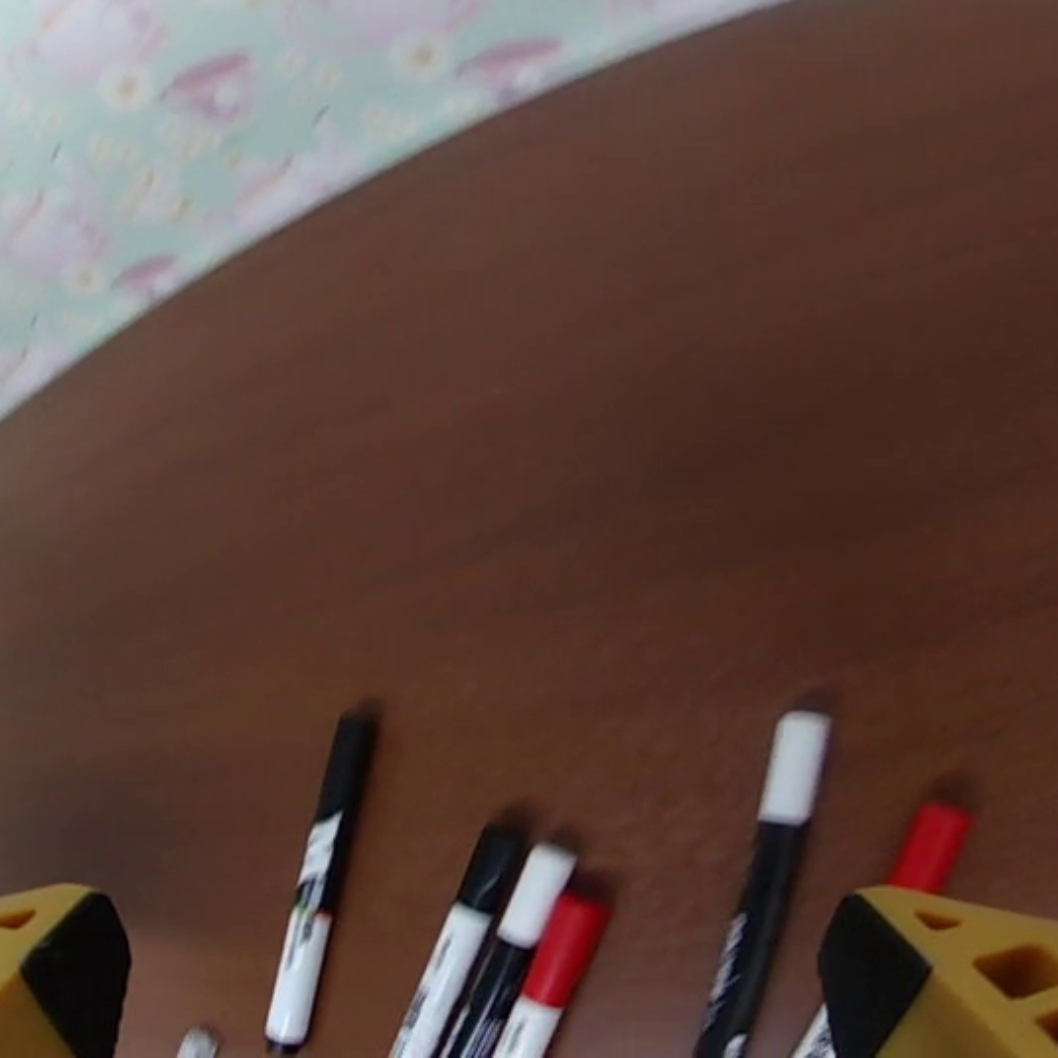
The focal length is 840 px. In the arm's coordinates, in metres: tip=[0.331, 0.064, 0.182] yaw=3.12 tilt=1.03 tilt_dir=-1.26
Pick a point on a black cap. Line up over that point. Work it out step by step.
Black cap: at (502, 847)
Spot straight below the gripper: (763, 908)
Error right in the picture ≈ -0.088 m
Error up in the picture ≈ 0.027 m
Picture right, in the arm's axes = (cos(yaw), sin(yaw)) = (cos(3.12), sin(3.12)) = (-1.000, 0.022)
Picture up, in the arm's axes = (-sin(yaw), cos(yaw)) = (-0.022, -1.000)
Move = error right × picture right + error up × picture up = -0.088 × (-1.000, 0.022) + 0.027 × (-0.022, -1.000) = (0.087, -0.029) m
Goal = tip + move = (0.331, 0.064) + (0.087, -0.029) = (0.418, 0.035) m
Distance to move = √(0.087² + (-0.029)²) = 0.092 m
Lined up to begin with (within 0.02 m)? 0.092 ≥ 0.02, so no
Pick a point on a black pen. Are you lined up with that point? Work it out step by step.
Black pen: at (496, 985)
Spot straight below the gripper: (763, 908)
Error right in the picture ≈ -0.091 m
Error up in the picture ≈ -0.022 m
Picture right, in the arm's axes = (cos(yaw), sin(yaw)) = (cos(3.12), sin(3.12)) = (-1.000, 0.022)
Picture up, in the arm's axes = (-sin(yaw), cos(yaw)) = (-0.022, -1.000)
Move = error right × picture right + error up × picture up = -0.091 × (-1.000, 0.022) + (-0.022) × (-0.022, -1.000) = (0.091, 0.020) m
Goal = tip + move = (0.331, 0.064) + (0.091, 0.020) = (0.422, 0.084) m
Distance to move = √(0.091² + 0.020²) = 0.093 m
Lined up (within 0.02 m)? 0.093 ≥ 0.02, so no
